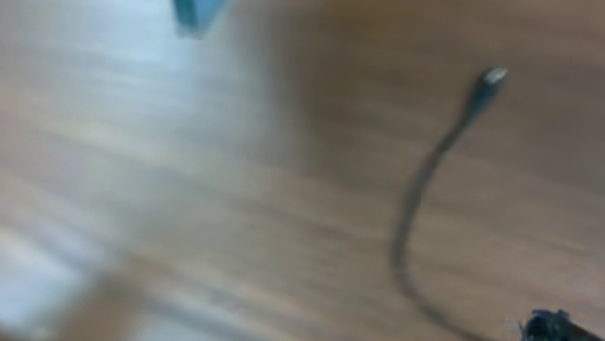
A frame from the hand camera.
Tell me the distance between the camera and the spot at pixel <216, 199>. 17.8 in.
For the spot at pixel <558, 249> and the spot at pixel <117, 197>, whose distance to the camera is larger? The spot at pixel <117, 197>.
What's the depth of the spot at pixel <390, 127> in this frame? 16.7 in.
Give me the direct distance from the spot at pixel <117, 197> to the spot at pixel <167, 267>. 2.9 in.
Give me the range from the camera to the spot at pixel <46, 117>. 19.1 in.
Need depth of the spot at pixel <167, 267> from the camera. 18.2 in.
